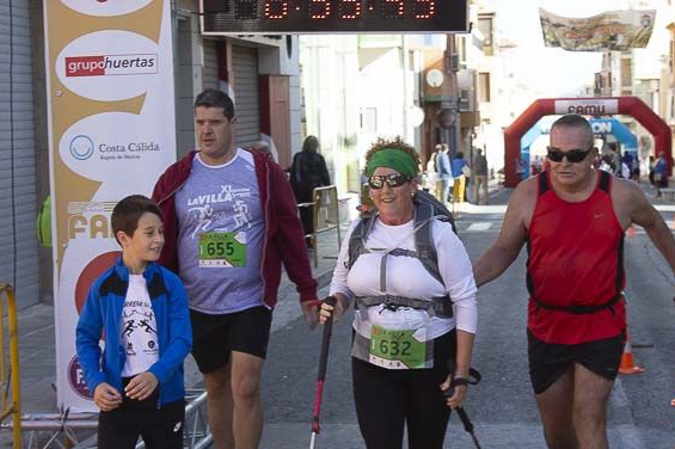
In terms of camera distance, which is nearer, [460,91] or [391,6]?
[391,6]

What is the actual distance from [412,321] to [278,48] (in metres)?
19.8

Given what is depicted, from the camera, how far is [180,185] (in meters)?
7.10

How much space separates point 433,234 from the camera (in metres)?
5.94

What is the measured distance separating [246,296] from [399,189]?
1.46m

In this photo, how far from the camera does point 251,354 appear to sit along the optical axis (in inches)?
276

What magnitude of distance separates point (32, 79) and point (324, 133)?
20616mm

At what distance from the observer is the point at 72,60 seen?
8100 millimetres

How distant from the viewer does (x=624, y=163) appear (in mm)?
57098

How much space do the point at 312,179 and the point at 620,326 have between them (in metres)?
14.4

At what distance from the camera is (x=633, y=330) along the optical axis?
44.4 ft

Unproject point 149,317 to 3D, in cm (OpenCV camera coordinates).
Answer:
(-80, 40, 599)

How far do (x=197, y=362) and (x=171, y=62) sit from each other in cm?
191

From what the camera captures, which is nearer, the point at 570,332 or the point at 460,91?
the point at 570,332

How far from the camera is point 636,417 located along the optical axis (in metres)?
9.32

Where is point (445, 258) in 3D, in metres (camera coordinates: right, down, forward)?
(0.46, 0.15, 5.94)

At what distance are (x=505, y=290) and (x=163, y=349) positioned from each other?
12.0 meters

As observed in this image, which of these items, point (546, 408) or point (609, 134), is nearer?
point (546, 408)

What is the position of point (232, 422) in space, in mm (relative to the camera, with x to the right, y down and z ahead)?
(-548, 1033, 7282)

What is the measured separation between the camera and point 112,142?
26.4 ft

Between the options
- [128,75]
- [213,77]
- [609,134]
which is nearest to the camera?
[128,75]

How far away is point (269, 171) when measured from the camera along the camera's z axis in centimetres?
722

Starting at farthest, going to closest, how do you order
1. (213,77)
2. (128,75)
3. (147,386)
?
(213,77), (128,75), (147,386)
